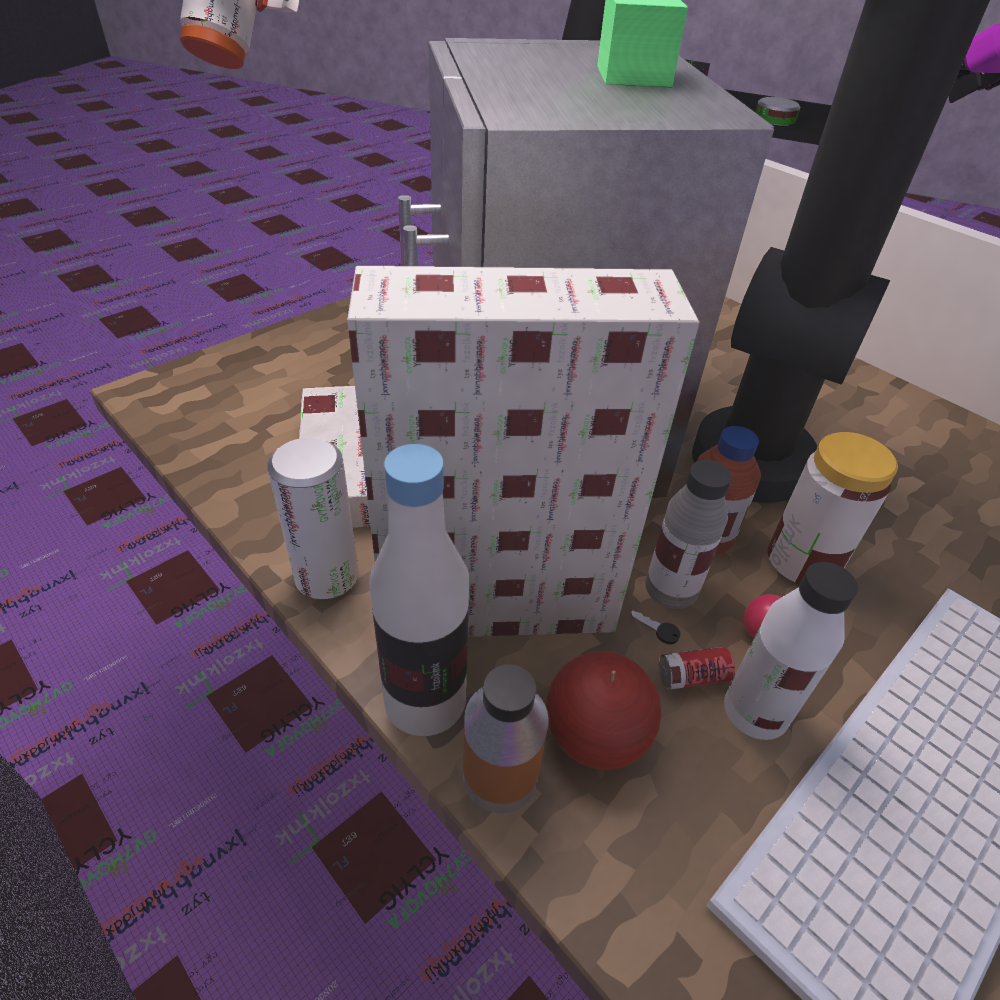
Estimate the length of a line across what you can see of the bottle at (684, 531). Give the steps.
Physical size ≈ 4.4 cm
Edges: (662, 524), (718, 543)
Size in the image = √((718 - 662)² + (543 - 524)²) = 59 px
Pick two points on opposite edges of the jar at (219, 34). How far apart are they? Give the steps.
Physical size ≈ 7.2 cm
Edges: (181, 34), (251, 34)
Size in the image = 251 - 181 = 70 px
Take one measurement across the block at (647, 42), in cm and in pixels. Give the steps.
Physical size ≈ 5.6 cm
Edges: (601, 37), (679, 46)
Size in the image = √((679 - 601)² + (46 - 37)²) = 79 px
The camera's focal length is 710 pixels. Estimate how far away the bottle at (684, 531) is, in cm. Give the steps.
Depth = focal length · physical size / size in the image = 710 · 4.4 / 59 = 52.9 cm
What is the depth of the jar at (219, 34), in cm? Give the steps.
Depth = focal length · physical size / size in the image = 710 · 7.2 / 70 = 73.0 cm
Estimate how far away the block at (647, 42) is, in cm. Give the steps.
Depth = focal length · physical size / size in the image = 710 · 5.6 / 79 = 50.3 cm
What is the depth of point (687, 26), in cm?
291.3
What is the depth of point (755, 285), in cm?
59.0
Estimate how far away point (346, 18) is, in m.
3.363
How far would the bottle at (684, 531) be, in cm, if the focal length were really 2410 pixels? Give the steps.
Depth = focal length · physical size / size in the image = 2410 · 4.4 / 59 = 179.7 cm
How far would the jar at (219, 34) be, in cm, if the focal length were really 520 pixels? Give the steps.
Depth = focal length · physical size / size in the image = 520 · 7.2 / 70 = 53.5 cm
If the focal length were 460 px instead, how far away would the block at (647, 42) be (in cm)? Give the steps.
Depth = focal length · physical size / size in the image = 460 · 5.6 / 79 = 32.6 cm
